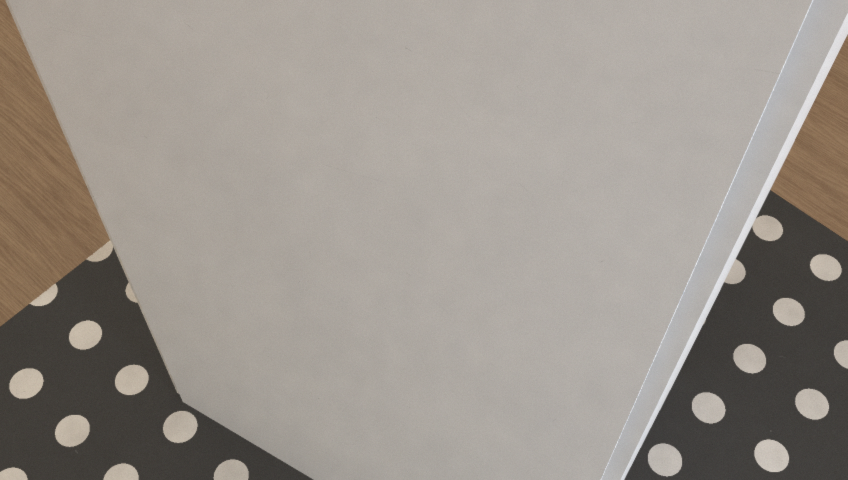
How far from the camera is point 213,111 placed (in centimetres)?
42.2

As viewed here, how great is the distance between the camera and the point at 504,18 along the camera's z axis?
29.2 cm

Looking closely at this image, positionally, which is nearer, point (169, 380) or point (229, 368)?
point (229, 368)

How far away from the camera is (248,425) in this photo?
2.435 ft

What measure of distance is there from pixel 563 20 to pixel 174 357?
1.623 feet

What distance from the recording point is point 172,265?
580 millimetres

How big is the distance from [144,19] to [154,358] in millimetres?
455

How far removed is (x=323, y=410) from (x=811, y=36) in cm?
43.6

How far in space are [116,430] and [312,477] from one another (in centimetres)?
14.7

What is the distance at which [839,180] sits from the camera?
1926 millimetres

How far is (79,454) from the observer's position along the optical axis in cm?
76.6

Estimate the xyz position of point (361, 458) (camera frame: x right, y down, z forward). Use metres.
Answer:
(-0.038, 0.134, 0.661)

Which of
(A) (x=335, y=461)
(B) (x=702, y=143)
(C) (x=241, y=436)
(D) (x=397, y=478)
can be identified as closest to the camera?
(B) (x=702, y=143)

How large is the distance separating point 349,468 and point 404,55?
0.417 meters

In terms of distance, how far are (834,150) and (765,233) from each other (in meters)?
1.196

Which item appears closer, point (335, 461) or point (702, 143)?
point (702, 143)

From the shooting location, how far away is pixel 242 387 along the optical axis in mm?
682

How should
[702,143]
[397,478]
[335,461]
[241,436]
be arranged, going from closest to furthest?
[702,143] → [397,478] → [335,461] → [241,436]

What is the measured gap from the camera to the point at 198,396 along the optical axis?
0.754 meters

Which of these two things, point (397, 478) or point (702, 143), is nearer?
point (702, 143)

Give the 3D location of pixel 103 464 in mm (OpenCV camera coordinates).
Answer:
(-226, 158, 763)

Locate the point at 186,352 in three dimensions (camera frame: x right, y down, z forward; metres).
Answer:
(-0.151, 0.072, 0.689)

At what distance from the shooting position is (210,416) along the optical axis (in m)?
0.778
